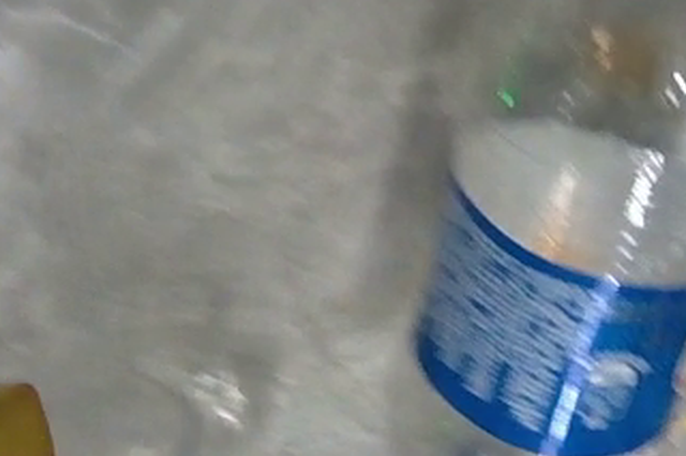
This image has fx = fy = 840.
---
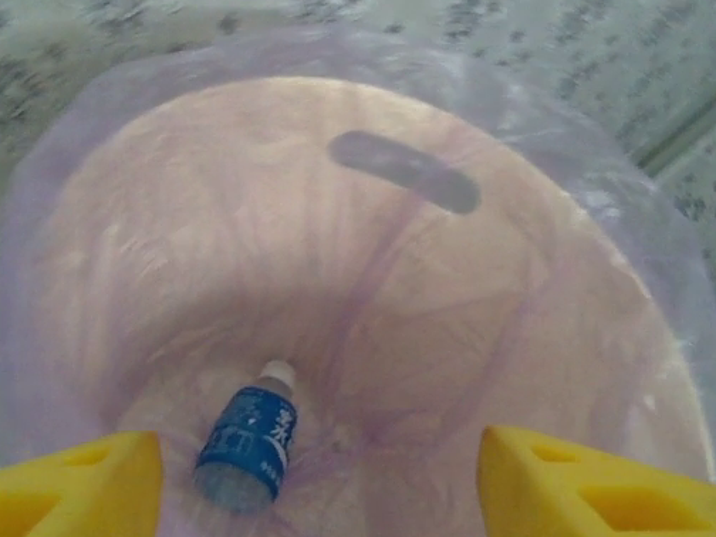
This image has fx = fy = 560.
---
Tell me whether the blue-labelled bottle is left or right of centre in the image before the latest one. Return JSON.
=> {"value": "right"}
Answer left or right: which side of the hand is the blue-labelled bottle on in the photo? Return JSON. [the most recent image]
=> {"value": "left"}
